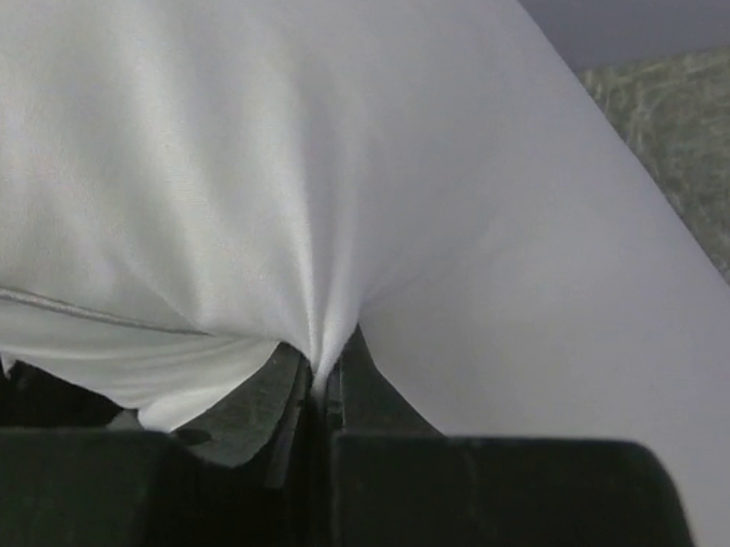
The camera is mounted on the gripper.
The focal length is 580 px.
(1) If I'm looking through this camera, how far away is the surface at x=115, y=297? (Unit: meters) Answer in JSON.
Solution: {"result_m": 0.151}
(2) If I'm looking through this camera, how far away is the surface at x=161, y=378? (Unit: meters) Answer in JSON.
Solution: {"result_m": 0.153}
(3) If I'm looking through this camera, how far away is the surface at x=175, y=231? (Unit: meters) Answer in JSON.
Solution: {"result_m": 0.148}
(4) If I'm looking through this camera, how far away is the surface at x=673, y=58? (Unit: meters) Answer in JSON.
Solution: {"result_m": 0.608}
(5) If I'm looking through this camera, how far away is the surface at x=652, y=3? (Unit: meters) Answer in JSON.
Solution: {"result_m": 0.549}
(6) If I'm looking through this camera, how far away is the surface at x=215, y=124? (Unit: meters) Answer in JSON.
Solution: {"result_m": 0.155}
